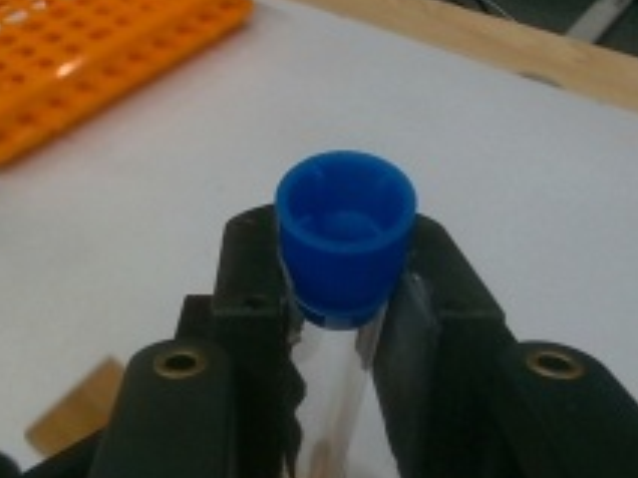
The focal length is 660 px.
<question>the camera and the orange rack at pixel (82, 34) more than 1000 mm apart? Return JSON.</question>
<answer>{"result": false}</answer>
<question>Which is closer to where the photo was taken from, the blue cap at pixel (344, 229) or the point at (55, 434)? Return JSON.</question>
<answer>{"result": "blue cap at pixel (344, 229)"}</answer>
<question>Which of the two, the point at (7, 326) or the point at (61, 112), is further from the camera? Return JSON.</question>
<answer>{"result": "point at (61, 112)"}</answer>
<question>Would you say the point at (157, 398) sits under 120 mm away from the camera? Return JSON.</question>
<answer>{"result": true}</answer>
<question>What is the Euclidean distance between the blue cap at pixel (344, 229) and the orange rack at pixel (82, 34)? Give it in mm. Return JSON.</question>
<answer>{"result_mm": 381}</answer>
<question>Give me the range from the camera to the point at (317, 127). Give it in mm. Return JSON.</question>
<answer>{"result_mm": 419}</answer>
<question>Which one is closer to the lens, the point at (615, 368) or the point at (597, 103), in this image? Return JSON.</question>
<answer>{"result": "point at (615, 368)"}</answer>
